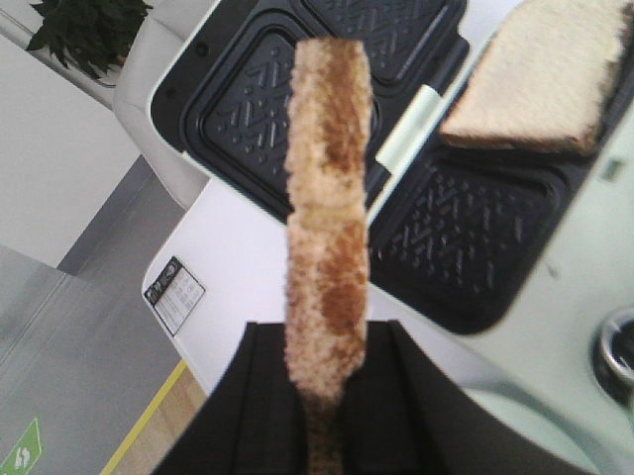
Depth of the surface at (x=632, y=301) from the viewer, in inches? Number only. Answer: 10.0
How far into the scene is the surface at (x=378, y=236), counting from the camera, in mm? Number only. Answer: 393
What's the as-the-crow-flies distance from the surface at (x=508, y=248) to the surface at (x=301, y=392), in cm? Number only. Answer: 25.5
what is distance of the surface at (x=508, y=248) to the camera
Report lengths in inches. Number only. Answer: 12.4
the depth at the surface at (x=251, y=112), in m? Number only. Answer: 0.358
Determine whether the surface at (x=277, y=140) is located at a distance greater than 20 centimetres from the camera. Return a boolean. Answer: true
